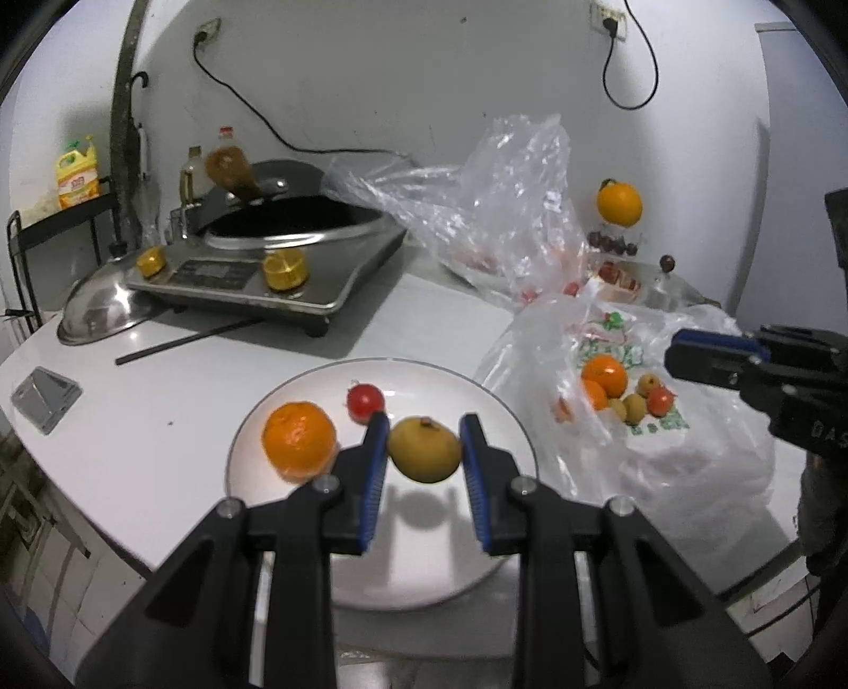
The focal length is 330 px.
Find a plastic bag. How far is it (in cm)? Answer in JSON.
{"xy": [498, 219], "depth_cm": 37.6}
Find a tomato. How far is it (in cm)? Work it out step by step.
Location: (366, 398)
Endpoints: (349, 413), (379, 390)
Span in the image = √((379 − 349)² + (413 − 390)²) = 38 px
Physical span ≈ 2.6 cm
Distance from the camera = focal length × physical span / span in the image = 330 × 2.6 / 38 = 22.6 cm
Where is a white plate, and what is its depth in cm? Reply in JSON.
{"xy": [425, 556], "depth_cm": 13.9}
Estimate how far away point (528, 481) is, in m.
0.075
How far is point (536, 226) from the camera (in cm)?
38.5
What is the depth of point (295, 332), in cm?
32.9
